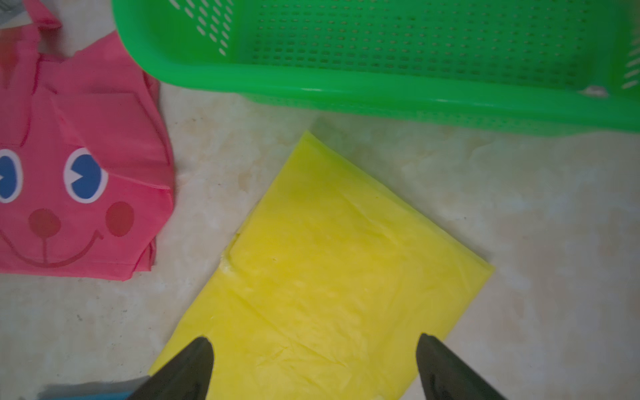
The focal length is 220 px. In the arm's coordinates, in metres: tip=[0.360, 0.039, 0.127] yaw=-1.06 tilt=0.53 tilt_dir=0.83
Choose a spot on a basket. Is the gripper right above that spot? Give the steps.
Basket: at (381, 91)
Where the gripper would land: (338, 279)
Error right in the picture ≈ 0.029 m
Error up in the picture ≈ 0.111 m
Picture right, in the arm's axes = (cos(yaw), sin(yaw)) = (cos(-1.06), sin(-1.06)) = (0.489, -0.872)
Picture up, in the arm's axes = (-sin(yaw), cos(yaw)) = (0.872, 0.489)
Move = error right * picture right + error up * picture up = 0.029 * (0.489, -0.872) + 0.111 * (0.872, 0.489) = (0.111, 0.029) m
Goal = tip + move = (0.360, 0.039) + (0.111, 0.029) = (0.471, 0.068) m
Distance to move = sqrt(0.111^2 + 0.029^2) = 0.115 m
Lined up (within 0.02 m)? 0.115 >= 0.02, so no
